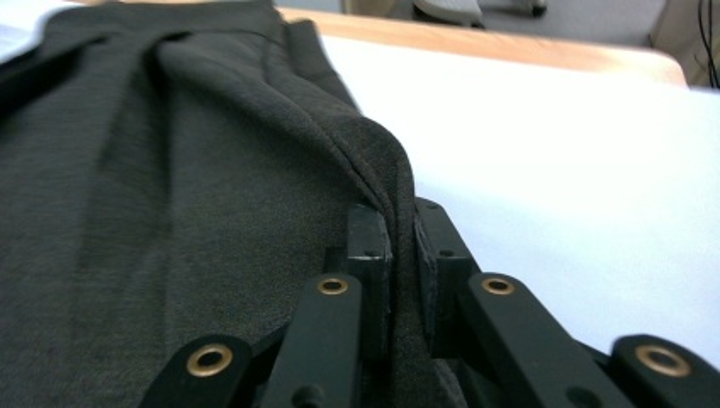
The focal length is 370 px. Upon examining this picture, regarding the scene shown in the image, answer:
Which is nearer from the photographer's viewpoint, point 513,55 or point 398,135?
point 398,135

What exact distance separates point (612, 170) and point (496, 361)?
0.678ft

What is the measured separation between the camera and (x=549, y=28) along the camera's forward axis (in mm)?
1597

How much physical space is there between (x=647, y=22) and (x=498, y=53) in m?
1.79

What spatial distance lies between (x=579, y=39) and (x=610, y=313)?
174.5 centimetres

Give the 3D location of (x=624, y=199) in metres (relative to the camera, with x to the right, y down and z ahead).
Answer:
(0.144, -0.002, 0.199)

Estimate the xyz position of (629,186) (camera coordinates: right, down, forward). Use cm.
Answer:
(15.1, -1.0, 20.5)

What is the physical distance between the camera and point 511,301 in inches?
2.49

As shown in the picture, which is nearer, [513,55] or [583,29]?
[513,55]

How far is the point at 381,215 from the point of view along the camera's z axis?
10.5 cm

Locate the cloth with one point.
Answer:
[386, 160]

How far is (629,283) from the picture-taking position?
0.549ft

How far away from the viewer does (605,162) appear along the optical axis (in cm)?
21.8

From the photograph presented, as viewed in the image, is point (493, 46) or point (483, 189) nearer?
point (483, 189)

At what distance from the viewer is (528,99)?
262 mm

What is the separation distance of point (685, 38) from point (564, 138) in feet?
4.65

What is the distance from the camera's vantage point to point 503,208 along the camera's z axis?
0.20 m

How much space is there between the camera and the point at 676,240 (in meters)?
0.18
